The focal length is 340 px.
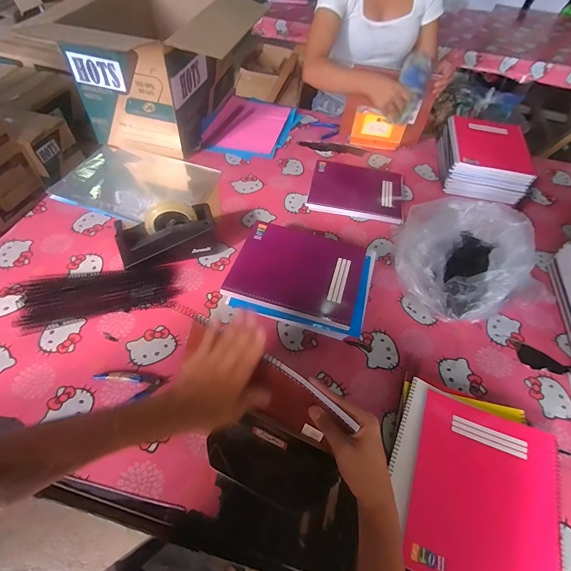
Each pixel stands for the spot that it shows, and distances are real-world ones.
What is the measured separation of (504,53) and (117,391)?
7.809 ft

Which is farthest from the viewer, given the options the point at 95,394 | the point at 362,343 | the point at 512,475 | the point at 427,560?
the point at 362,343

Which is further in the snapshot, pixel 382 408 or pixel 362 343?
pixel 362 343

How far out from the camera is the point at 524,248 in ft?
2.303

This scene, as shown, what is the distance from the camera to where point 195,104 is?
0.992m

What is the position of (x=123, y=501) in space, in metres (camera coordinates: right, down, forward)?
(-0.235, 0.313, 0.500)

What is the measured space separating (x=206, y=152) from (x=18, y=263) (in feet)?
1.855

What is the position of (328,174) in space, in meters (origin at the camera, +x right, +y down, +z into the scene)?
(0.127, -0.324, 1.005)

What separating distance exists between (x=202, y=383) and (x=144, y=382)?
0.243 meters

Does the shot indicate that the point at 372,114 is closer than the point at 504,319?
No

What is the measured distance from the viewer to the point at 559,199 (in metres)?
1.023

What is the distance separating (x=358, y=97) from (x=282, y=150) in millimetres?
274

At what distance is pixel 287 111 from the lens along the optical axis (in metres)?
1.204

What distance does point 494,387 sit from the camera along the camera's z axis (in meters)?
0.643

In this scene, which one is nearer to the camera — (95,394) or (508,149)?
(95,394)

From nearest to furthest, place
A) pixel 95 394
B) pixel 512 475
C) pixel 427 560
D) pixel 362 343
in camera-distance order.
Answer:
1. pixel 427 560
2. pixel 512 475
3. pixel 95 394
4. pixel 362 343

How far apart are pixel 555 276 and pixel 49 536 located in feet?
5.736

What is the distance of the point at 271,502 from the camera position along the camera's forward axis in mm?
518

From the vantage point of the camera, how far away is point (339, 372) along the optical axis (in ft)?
2.095

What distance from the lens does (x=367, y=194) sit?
983mm

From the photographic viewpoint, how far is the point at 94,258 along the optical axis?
30.12 inches

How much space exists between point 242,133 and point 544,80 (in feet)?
5.626

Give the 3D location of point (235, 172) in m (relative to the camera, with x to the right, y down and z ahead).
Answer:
(-0.145, -0.326, 0.995)
